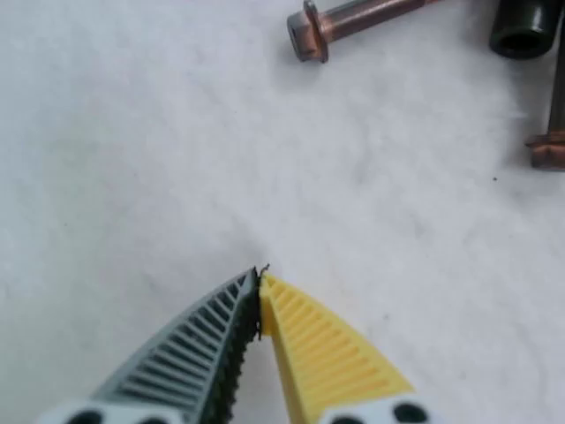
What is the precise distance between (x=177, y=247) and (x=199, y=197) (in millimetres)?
23

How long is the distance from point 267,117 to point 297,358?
0.10 meters

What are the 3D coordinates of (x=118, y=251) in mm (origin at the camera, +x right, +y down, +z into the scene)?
(-72, 17, 175)

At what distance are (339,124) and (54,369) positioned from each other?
16.3 cm

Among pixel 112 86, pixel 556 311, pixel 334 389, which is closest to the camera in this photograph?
pixel 334 389

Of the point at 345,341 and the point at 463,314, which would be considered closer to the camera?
the point at 345,341

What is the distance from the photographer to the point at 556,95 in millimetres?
137

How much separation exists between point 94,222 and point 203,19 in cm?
10.3

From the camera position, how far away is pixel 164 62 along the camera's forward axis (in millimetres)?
181

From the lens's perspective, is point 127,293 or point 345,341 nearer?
point 345,341

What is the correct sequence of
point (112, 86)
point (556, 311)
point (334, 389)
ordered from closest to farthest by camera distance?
1. point (334, 389)
2. point (556, 311)
3. point (112, 86)

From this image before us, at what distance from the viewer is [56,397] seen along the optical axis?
0.18 meters

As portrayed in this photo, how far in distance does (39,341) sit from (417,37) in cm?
20.7

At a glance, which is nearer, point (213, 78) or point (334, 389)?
point (334, 389)

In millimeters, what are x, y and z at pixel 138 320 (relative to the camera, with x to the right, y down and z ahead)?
(-61, 46, 170)

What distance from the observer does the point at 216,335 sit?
10.0cm

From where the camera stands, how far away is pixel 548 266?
139 millimetres

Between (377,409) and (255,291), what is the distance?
0.06 m

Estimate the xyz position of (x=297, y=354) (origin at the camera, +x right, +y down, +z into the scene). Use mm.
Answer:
(4, 35, 98)

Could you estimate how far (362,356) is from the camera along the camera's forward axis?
0.10m

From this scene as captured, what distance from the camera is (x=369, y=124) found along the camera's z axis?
0.16 meters

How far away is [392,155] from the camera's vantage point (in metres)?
0.16

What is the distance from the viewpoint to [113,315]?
17.3 centimetres
